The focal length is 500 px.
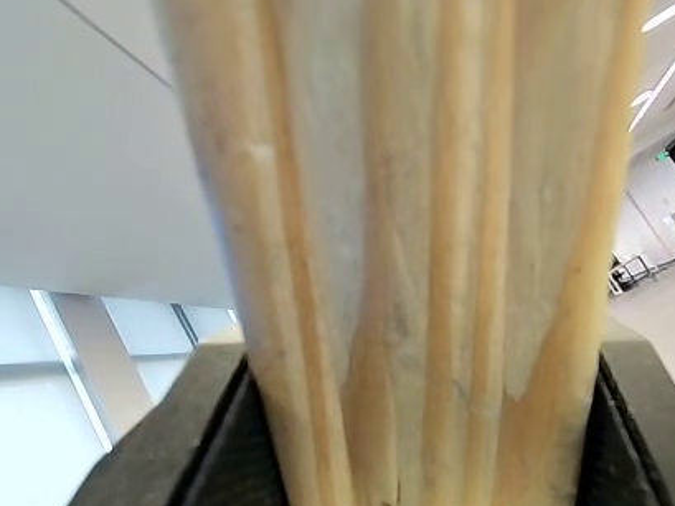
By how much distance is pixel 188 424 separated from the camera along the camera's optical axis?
0.207ft

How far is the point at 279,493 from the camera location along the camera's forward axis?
0.076m

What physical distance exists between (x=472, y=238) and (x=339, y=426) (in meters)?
0.032

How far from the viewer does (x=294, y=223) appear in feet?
0.211

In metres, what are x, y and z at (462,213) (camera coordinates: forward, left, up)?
(0.060, -0.015, 0.005)

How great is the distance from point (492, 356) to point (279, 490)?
0.039 meters

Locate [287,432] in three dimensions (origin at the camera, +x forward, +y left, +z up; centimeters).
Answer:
(7.1, 0.7, -2.5)

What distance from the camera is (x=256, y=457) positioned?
0.069 meters

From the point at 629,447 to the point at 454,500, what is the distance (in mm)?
28

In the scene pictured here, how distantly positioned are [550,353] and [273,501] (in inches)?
1.81

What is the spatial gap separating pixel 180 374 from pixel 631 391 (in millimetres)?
59

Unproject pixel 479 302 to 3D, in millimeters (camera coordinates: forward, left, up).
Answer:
(60, -18, -6)

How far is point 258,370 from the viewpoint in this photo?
7.0 centimetres

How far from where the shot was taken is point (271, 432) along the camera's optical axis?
0.072 metres

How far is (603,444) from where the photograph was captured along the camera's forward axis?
0.191ft

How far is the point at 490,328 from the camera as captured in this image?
2.39 inches

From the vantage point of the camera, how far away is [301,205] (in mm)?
64

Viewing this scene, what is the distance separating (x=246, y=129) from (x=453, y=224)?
2.7cm
